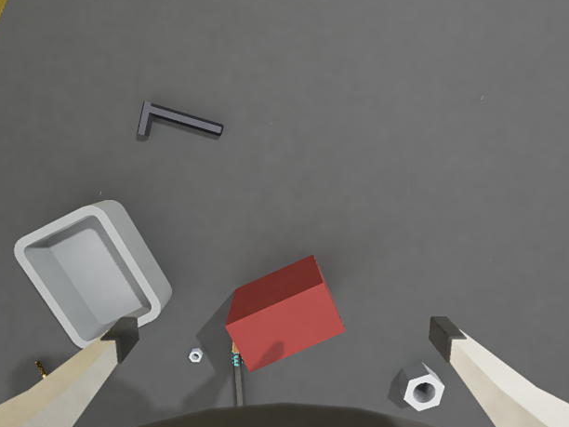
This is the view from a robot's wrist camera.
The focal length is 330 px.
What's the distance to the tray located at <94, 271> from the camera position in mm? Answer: Approx. 274 millimeters.
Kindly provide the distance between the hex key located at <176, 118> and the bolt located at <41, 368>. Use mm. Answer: Approx. 246 millimeters.
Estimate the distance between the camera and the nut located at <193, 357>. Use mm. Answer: Approx. 292 millimeters.
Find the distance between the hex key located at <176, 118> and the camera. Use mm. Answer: Approx. 248 millimeters.
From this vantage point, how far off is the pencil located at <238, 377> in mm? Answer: Approx. 290 millimeters.
